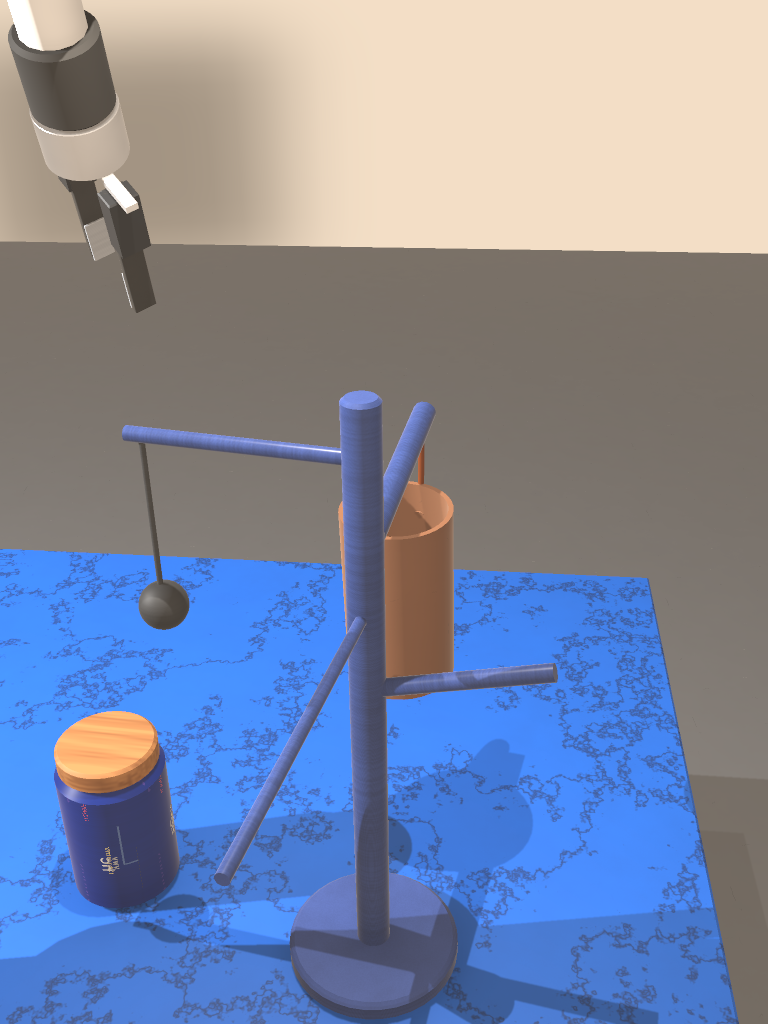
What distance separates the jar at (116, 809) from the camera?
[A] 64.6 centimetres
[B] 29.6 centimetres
[A]
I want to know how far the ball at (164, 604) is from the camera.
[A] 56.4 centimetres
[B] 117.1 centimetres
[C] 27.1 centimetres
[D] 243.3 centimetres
[A]
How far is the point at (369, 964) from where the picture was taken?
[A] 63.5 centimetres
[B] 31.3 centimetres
[A]
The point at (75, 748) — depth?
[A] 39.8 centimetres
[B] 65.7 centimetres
[B]
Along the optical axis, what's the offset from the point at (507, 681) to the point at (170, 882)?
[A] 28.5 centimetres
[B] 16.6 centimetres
[B]
